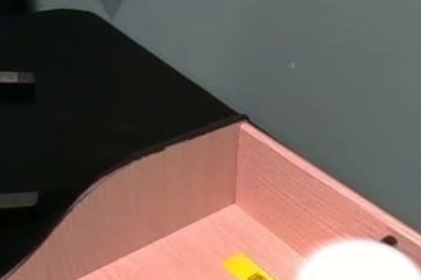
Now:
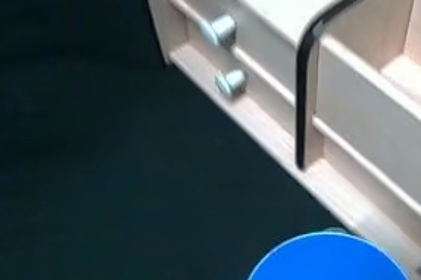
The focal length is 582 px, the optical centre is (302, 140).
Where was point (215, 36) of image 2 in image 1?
out of view
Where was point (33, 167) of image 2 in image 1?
out of view
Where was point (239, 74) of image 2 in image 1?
out of view
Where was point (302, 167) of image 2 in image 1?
out of view
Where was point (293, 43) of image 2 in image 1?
out of view
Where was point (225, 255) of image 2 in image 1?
out of view
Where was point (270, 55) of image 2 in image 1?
out of view
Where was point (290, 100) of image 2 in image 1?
out of view
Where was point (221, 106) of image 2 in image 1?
out of view
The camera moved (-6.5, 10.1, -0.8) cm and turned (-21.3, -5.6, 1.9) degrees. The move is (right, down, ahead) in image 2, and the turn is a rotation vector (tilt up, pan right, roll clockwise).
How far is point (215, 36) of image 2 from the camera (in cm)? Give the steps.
Same point in image 1: out of view, so can't triangulate
Estimated depth ≈ 25.9 cm
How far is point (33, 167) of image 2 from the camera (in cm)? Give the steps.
Same point in image 1: out of view, so can't triangulate
Estimated depth ≈ 28.7 cm
